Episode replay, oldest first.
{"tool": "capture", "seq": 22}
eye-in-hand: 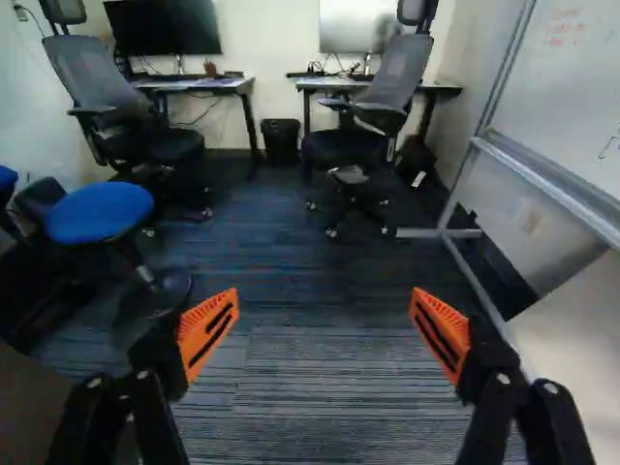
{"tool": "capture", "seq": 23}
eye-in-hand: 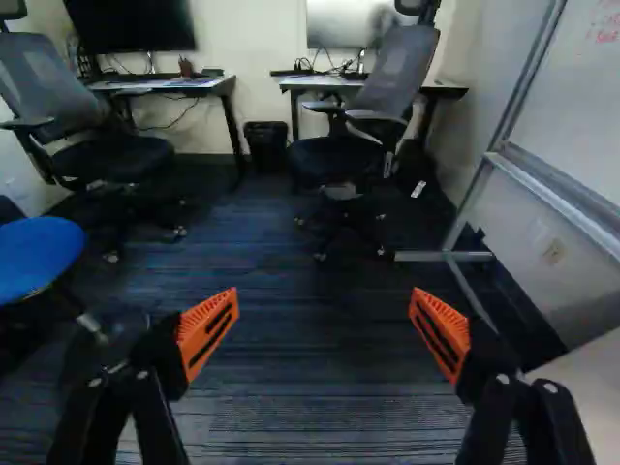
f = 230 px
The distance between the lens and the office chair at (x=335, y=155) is one hundred fifteen centimetres.
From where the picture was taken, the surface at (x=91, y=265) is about one hundred twenty-eight centimetres away.
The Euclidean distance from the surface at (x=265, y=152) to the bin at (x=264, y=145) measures six centimetres.
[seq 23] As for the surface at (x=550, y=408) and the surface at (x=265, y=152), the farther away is the surface at (x=265, y=152).
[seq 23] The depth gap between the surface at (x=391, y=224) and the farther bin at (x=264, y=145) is forty centimetres.
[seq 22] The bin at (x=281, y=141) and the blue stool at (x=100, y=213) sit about one hundred seventy-five centimetres from each other.
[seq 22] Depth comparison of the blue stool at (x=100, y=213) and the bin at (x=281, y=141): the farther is the bin.
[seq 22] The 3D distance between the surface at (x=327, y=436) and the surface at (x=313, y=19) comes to two hundred sixty-two centimetres.
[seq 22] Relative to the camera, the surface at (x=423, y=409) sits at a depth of eighty-two centimetres.
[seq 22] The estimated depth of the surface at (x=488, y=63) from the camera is one hundred forty-one centimetres.
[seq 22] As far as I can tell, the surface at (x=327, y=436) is seventy-six centimetres from the camera.
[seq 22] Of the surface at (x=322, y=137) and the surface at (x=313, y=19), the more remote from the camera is the surface at (x=313, y=19).
